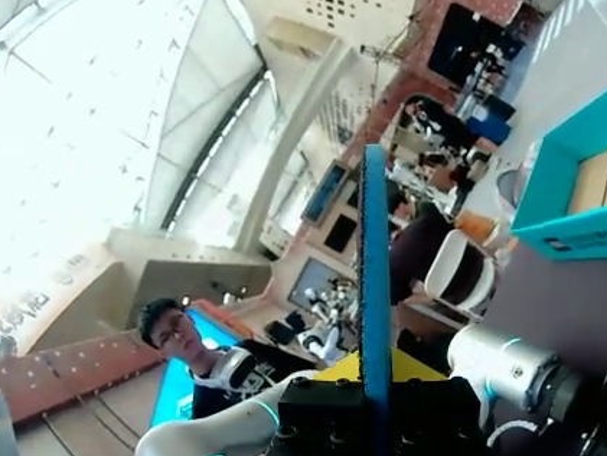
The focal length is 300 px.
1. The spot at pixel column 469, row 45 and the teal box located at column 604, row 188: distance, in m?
6.413
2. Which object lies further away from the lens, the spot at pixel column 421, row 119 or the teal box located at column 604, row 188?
spot at pixel column 421, row 119
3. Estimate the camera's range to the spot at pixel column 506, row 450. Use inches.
13.7
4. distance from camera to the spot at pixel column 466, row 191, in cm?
443.9
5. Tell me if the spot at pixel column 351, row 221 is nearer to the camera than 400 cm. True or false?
false
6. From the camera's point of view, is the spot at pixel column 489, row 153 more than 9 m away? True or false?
false
